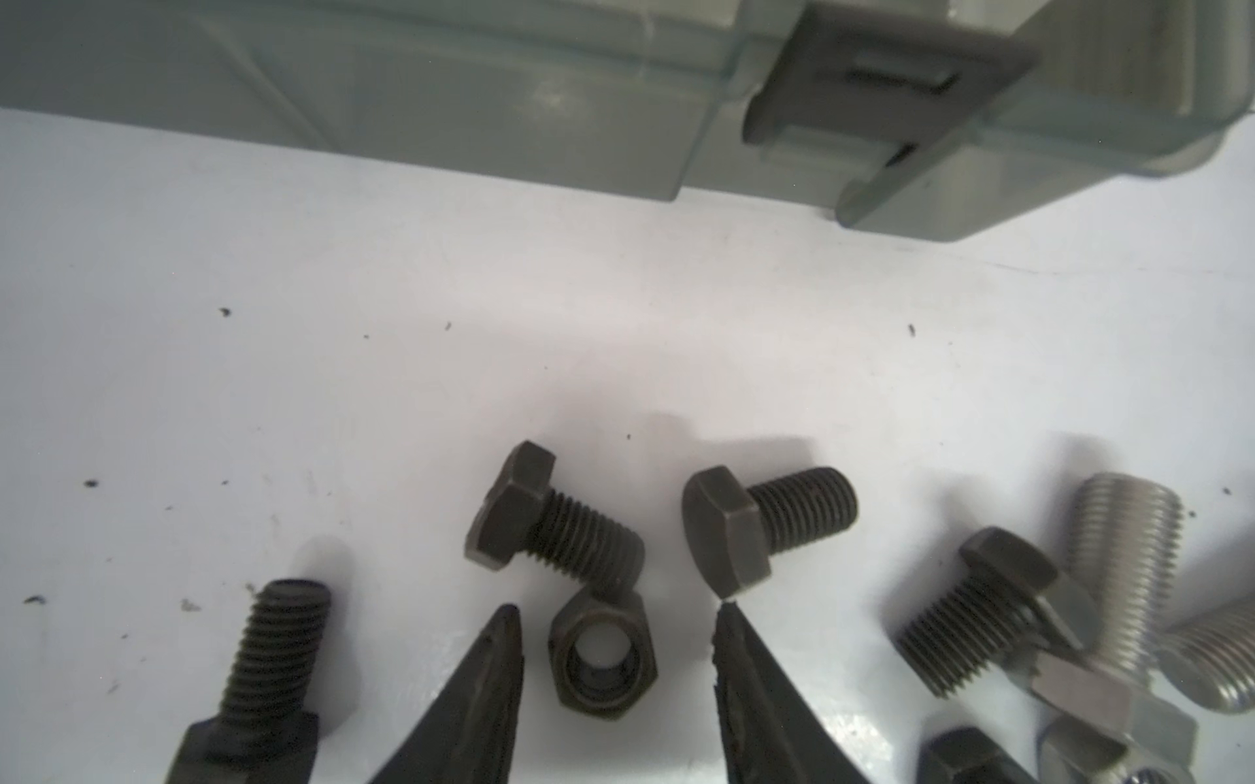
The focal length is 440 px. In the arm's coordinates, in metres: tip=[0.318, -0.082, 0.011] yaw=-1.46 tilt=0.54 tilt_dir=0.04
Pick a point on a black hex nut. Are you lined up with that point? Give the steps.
Black hex nut: pixel (601, 663)
Spot straight below the gripper: (617, 635)
Gap right in the picture ≈ -0.003 m
Gap up in the picture ≈ -0.007 m
Picture right, in the arm's axes = (cos(yaw), sin(yaw)) = (cos(-1.46), sin(-1.46)) = (0.111, -0.994)
Picture up, in the arm's axes = (-sin(yaw), cos(yaw)) = (0.994, 0.111)
Move = gap right * picture right + gap up * picture up = -0.003 * (0.111, -0.994) + (-0.007) * (0.994, 0.111) = (-0.007, 0.002) m
Goal = tip + move = (0.318, -0.082) + (-0.007, 0.002) = (0.311, -0.080) m
Distance to move = sqrt((-0.007)^2 + 0.002^2) = 0.007 m
Lined up (within 0.02 m)? 0.007 < 0.02, so yes
